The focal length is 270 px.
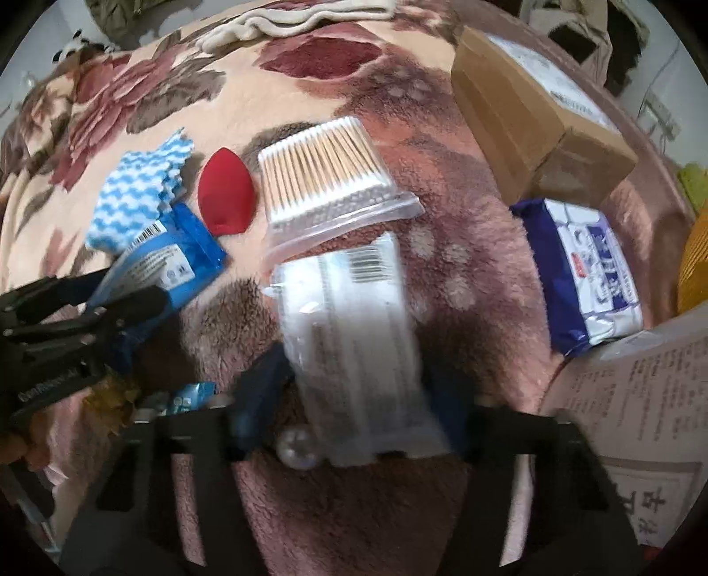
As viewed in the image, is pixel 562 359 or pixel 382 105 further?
pixel 382 105

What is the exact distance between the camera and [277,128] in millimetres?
187

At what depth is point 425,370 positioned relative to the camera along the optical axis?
3.60 inches

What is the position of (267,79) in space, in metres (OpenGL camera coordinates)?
(-0.084, 0.206, -0.210)

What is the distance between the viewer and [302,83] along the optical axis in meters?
0.205

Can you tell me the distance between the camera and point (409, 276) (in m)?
0.132

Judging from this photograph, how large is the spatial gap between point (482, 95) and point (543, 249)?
0.430 ft

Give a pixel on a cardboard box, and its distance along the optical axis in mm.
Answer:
(531, 110), 110 mm

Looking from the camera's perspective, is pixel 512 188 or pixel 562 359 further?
pixel 512 188

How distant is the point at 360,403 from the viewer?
0.294 feet

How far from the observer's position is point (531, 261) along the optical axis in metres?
0.140

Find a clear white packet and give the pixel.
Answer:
[354,336]

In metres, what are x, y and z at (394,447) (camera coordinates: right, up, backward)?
(0.017, -0.062, -0.088)

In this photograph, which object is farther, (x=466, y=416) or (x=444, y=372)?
(x=444, y=372)

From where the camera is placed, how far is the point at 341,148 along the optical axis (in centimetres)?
14.5

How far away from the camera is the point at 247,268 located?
150 mm

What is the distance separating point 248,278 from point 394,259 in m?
0.085

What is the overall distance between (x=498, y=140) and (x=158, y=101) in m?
0.469

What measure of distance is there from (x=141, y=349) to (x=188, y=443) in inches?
5.35

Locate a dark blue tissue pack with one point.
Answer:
(588,270)
